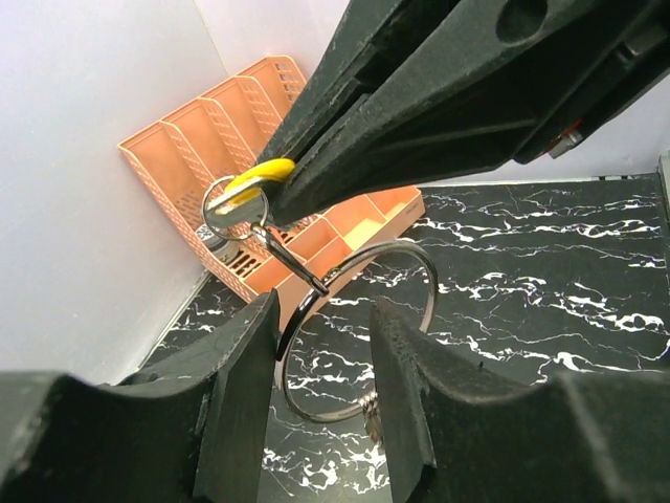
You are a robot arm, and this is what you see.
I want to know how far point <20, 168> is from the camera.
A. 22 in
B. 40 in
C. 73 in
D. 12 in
A. 22 in
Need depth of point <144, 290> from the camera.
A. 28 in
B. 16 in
A. 28 in
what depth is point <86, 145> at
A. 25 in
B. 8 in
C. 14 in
A. 25 in
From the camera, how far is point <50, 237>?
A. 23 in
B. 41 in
A. 23 in
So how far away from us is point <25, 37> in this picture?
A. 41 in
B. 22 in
B. 22 in
